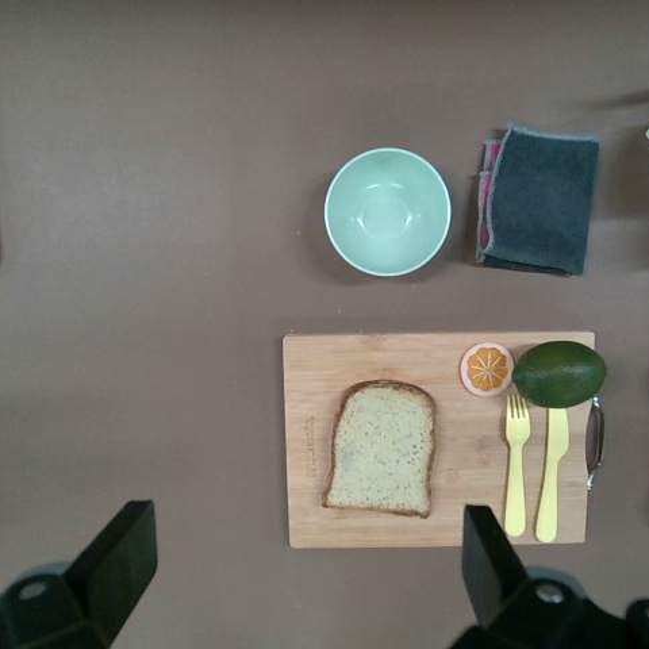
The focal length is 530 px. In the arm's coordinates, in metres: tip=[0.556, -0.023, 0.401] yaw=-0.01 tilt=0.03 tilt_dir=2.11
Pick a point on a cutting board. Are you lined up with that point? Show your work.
Cutting board: pixel (438, 440)
Where the gripper would land: (340, 349)
Gap right in the image ≈ 0.105 m
Gap up in the image ≈ -0.101 m
Image right, in the arm's axes = (cos(yaw), sin(yaw)) = (cos(-0.01), sin(-0.01)) = (1.000, -0.010)
Image up, in the arm's axes = (-sin(yaw), cos(yaw)) = (0.010, 1.000)
Move = gap right * image right + gap up * image up = 0.105 * (1.000, -0.010) + (-0.101) * (0.010, 1.000) = (0.104, -0.102) m
Target = tip + move = (0.556, -0.023) + (0.104, -0.102) = (0.660, -0.125) m
Distance to move = sqrt(0.104^2 + (-0.102)^2) = 0.146 m
Lined up (within 0.02 m)? 0.146 >= 0.02, so no
